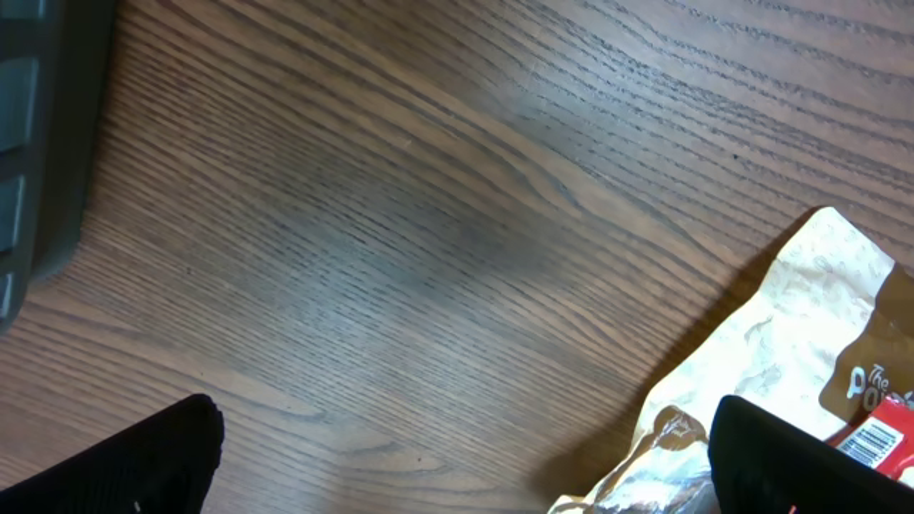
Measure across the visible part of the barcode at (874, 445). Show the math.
Real span ≈ 1.5 cm
Edge pixels: (857, 429), (886, 457)
Span in pixels = sqrt((886 - 857)^2 + (457 - 429)^2) = 40 px
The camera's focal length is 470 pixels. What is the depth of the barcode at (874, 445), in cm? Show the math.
Depth = focal length * real span / span in pixels = 470 * 1.5 / 40 = 17.6 cm
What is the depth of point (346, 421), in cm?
23.6
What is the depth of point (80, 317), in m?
0.218
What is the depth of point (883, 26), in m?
0.155
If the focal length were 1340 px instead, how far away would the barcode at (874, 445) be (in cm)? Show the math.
Depth = focal length * real span / span in pixels = 1340 * 1.5 / 40 = 50.2 cm
